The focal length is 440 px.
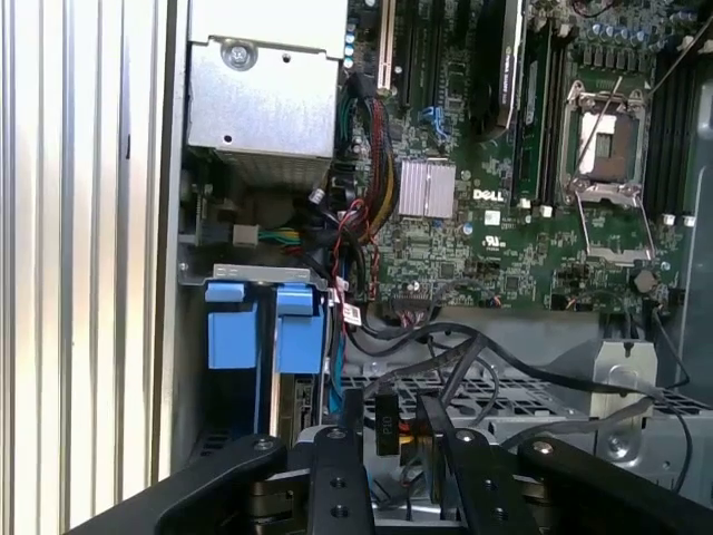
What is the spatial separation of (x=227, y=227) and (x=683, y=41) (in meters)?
0.415

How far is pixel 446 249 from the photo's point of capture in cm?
36.0

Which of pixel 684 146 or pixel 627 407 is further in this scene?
pixel 684 146

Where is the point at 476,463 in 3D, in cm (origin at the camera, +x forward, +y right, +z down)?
(9.5, 2.6, 4.1)

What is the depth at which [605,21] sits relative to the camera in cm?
36.7

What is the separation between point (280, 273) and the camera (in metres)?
0.204

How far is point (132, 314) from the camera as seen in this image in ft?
1.105

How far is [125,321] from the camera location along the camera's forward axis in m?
0.336

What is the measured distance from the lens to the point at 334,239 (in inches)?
11.72

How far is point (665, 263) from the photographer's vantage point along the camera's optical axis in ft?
1.290

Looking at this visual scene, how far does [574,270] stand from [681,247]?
108mm

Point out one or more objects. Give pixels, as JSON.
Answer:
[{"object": "black wire plug", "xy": [384, 427]}]

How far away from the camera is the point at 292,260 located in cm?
29.1

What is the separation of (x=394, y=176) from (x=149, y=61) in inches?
8.30

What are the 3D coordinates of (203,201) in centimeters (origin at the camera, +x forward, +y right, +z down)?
(21.4, -7.4, -3.5)

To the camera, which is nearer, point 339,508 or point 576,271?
point 339,508

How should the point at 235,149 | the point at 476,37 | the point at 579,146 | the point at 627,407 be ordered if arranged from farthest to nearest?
the point at 579,146 > the point at 476,37 > the point at 627,407 > the point at 235,149

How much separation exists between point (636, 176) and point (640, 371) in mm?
179
